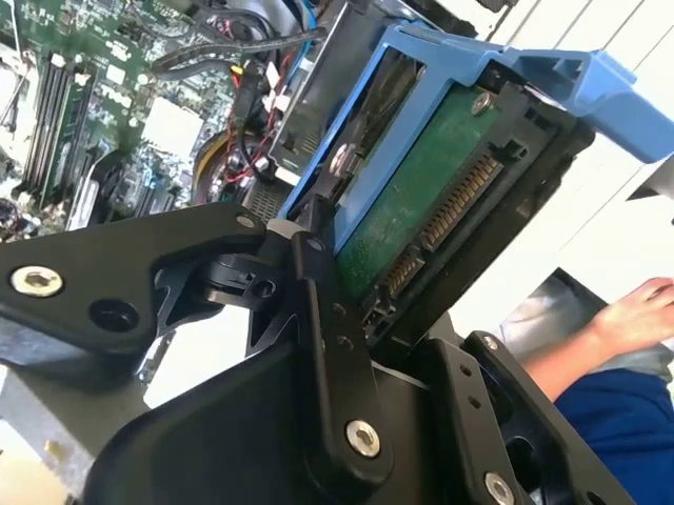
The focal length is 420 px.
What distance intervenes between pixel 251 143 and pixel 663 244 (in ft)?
1.935

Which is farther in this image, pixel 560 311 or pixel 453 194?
pixel 560 311

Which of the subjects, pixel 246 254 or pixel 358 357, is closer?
pixel 358 357

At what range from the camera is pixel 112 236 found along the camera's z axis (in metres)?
0.081

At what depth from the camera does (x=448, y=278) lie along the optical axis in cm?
10.2

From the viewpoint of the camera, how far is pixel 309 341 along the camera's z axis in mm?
81

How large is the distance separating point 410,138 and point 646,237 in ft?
2.017

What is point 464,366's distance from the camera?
0.099 metres

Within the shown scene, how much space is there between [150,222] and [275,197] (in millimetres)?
275

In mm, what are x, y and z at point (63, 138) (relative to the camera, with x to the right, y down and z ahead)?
(-247, -102, 376)

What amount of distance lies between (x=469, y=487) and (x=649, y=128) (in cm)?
7.4

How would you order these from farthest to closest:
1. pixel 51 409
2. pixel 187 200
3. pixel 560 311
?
pixel 560 311, pixel 187 200, pixel 51 409

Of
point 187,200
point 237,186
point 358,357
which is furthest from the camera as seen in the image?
point 187,200

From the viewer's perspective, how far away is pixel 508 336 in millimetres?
719

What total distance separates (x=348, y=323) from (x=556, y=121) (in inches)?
2.35

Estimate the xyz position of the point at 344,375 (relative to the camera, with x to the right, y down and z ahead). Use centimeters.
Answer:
(0.2, 2.2, 7.5)

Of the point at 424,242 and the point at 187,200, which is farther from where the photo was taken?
the point at 187,200

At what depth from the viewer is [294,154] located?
266 millimetres

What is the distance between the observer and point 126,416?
6.5cm

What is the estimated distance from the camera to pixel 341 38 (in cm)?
23.7

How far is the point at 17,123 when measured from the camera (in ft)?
1.267

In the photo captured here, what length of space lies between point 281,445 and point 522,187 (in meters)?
0.071

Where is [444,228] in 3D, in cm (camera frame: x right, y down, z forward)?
(2.6, -0.5, 10.0)
